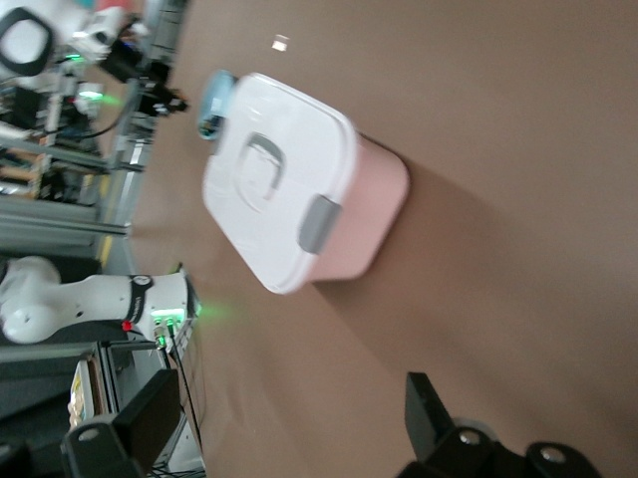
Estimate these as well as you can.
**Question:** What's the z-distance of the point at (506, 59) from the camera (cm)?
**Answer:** I'd say 44.6 cm.

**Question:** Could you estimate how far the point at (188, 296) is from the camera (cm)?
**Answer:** The point at (188, 296) sits about 101.3 cm away.

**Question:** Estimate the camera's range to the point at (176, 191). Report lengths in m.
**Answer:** 1.190 m, roughly.

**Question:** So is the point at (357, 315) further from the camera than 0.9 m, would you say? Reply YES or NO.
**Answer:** NO

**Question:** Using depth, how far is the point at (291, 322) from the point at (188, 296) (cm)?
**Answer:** Roughly 43.8 cm.

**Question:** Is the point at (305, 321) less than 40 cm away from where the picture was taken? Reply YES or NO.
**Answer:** NO

